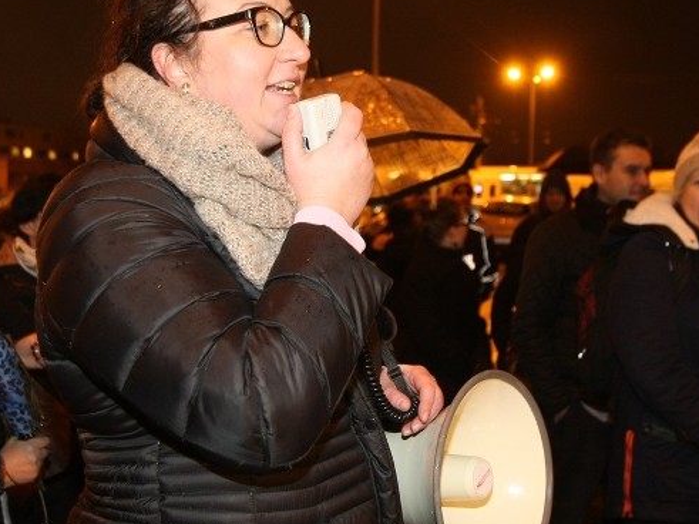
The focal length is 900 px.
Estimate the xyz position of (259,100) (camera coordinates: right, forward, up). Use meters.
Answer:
(-0.18, 1.77, 0.32)

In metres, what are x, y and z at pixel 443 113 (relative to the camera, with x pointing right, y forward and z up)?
(0.58, 5.52, 0.91)

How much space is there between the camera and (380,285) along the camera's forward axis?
151 cm

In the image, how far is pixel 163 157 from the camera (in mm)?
1595

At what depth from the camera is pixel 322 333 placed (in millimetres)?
1397

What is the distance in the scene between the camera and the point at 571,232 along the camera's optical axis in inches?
195

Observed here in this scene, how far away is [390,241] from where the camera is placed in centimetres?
820

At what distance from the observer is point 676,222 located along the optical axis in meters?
3.31

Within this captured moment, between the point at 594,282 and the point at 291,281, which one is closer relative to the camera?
the point at 291,281

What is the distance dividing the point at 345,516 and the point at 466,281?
179 inches

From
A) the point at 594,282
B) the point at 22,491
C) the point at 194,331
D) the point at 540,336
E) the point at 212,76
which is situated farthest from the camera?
the point at 540,336

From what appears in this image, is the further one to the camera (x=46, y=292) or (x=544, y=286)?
(x=544, y=286)

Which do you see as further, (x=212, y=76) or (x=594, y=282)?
(x=594, y=282)

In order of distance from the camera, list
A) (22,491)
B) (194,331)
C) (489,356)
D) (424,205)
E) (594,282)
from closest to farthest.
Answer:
(194,331), (22,491), (594,282), (489,356), (424,205)

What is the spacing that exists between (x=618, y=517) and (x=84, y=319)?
8.17 feet

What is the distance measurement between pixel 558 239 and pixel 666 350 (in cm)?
180

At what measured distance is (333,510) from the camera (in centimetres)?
164

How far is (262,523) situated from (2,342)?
1.87 m

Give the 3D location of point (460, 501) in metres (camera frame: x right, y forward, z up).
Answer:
(0.24, 1.92, -0.51)

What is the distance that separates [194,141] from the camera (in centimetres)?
159

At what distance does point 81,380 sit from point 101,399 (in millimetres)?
49

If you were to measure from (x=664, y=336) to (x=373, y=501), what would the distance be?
1.83 metres

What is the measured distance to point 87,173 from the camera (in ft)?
5.30
